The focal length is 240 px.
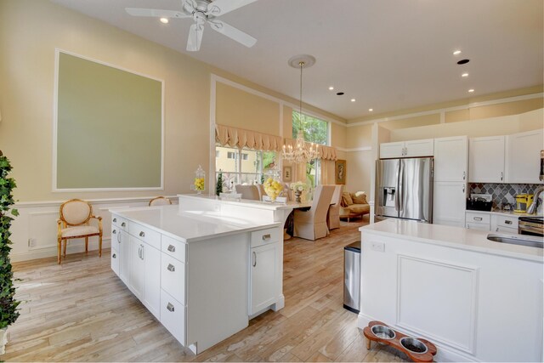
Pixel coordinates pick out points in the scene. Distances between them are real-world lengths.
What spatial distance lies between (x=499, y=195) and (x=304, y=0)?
4.69 metres

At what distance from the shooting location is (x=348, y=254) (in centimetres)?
233

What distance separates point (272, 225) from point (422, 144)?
3879 millimetres

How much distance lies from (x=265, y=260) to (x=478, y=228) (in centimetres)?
398

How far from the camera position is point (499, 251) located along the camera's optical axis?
142cm

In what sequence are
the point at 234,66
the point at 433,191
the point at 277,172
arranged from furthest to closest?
the point at 277,172, the point at 234,66, the point at 433,191

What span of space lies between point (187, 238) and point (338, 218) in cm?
510

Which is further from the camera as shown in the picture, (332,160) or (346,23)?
(332,160)

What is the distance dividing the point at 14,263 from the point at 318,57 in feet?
19.6

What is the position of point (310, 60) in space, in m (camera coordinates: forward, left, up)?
(4.90, -0.80, 2.49)

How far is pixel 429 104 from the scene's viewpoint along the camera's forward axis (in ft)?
24.1

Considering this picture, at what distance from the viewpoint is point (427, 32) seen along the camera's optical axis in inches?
152

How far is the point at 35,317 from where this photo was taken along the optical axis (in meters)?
2.09

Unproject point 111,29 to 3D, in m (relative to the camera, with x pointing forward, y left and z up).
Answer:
(4.02, 2.71, 2.57)

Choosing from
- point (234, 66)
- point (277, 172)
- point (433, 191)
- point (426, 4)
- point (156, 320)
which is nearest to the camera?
point (156, 320)

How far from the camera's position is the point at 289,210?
2.33m

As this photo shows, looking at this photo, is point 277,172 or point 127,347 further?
point 277,172

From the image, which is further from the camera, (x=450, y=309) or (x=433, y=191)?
(x=433, y=191)

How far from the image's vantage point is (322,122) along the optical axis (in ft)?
28.3

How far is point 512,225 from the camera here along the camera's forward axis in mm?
3631

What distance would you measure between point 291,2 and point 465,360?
4181mm

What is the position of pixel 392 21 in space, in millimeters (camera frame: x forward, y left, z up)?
(3654, -1850, 2458)

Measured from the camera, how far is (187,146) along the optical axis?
4980 mm
